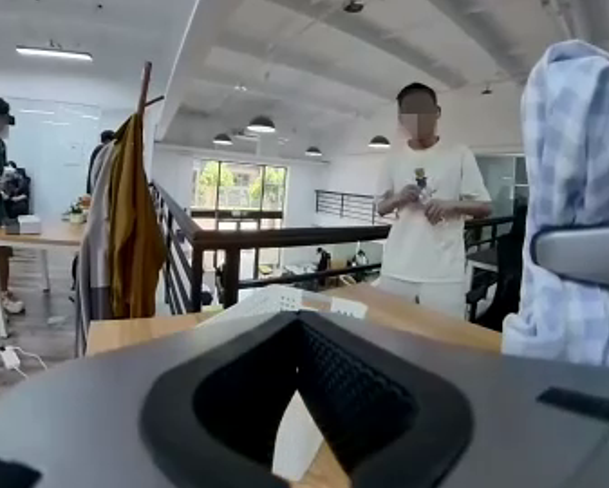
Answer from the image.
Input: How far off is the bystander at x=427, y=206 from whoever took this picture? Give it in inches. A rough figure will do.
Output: 44 inches.
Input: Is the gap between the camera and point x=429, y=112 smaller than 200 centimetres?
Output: Yes.
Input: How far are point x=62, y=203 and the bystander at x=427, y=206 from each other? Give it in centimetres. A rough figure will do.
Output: 525 centimetres.
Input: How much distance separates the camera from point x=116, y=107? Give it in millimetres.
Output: 3696 millimetres.
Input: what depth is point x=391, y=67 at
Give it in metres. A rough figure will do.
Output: 4.28 metres.
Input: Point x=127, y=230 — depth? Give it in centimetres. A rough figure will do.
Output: 86 centimetres.
